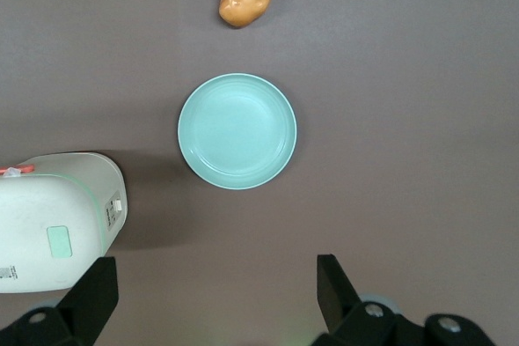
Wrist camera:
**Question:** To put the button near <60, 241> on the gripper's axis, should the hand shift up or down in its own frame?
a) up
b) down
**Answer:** b

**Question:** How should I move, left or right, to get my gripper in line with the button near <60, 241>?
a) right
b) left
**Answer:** b

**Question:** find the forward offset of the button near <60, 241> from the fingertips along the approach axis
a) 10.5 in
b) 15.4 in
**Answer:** a

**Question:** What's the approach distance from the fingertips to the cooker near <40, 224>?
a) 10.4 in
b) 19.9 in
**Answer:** a

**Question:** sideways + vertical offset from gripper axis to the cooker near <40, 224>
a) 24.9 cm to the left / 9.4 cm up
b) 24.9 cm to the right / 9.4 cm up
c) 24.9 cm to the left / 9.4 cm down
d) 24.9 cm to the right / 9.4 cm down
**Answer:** c

